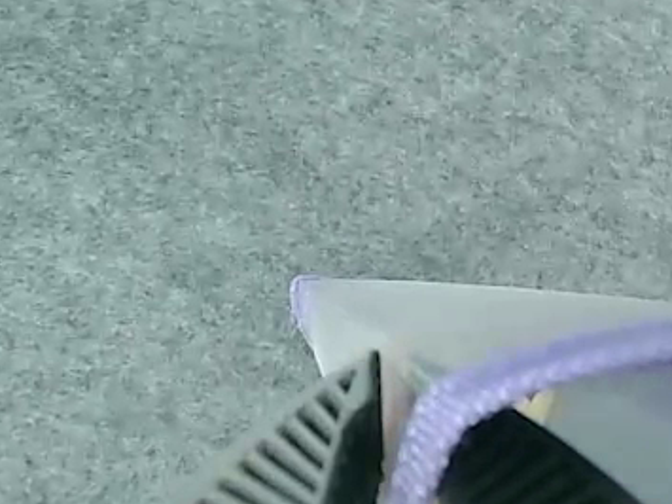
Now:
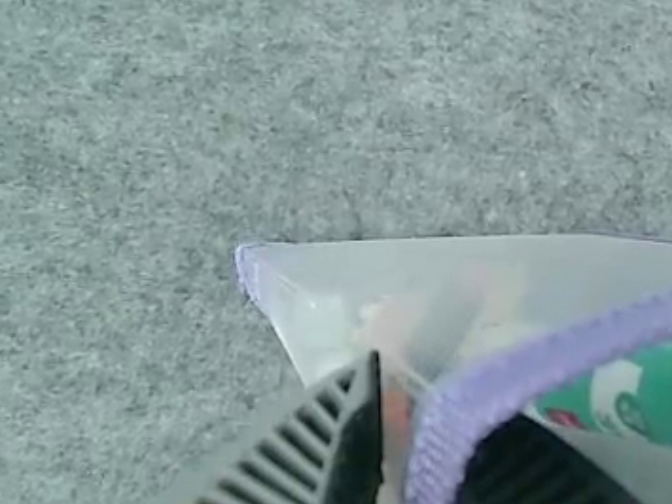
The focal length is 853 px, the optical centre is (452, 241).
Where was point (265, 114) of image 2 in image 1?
[491, 177]
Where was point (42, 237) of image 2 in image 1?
[268, 228]
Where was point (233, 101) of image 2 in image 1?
[466, 156]
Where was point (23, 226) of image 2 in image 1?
[255, 213]
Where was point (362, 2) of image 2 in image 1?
[605, 100]
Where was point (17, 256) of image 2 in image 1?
[243, 239]
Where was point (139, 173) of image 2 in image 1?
[366, 196]
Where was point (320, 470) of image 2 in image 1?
on the gripper
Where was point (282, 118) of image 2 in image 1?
[505, 185]
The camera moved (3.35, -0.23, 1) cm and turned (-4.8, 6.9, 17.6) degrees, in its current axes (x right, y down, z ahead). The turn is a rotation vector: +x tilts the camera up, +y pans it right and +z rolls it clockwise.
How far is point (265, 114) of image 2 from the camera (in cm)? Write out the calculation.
Same point in image 1: (491, 177)
Lens distortion: small
Corrected for the turn = (491, 177) rotated by (4.8, -6.9, -17.6) degrees = (357, 112)
Shift in x = 357 - 265 = 92 px
Pixels from centre = 357 - 452 = -95 px
Depth = (focal length · move right - pixels from centre · move ahead) / shift = (853 · 3.35 - (-95) · 1) / 92 = (2857.55 - (-95)) / 92 = 2952.55 / 92 = 32.1 cm
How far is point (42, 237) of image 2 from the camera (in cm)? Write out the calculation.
Same point in image 1: (268, 228)
Lens distortion: small
Corrected for the turn = (268, 228) rotated by (4.8, -6.9, -17.6) degrees = (152, 230)
Shift in x = 152 - 42 = 110 px
Pixels from centre = 152 - 452 = -300 px
Depth = (focal length · move right - pixels from centre · move ahead) / shift = (853 · 3.35 - (-300) · 1) / 110 = (2857.55 - (-300)) / 110 = 3157.55 / 110 = 28.7 cm
